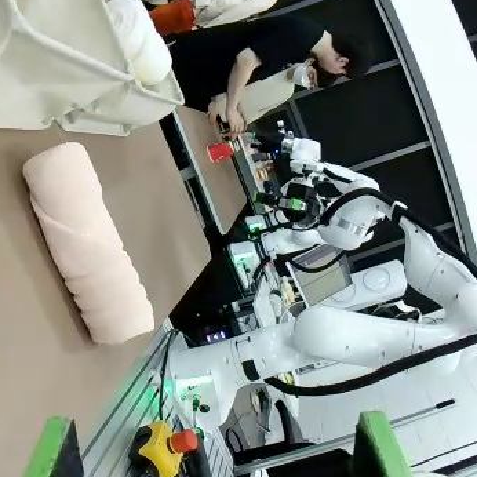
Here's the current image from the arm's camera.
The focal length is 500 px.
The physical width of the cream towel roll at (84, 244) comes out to 7.1 centimetres.
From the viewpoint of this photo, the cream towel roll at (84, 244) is 48.3 centimetres away.
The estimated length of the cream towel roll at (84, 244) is 21.0 centimetres.
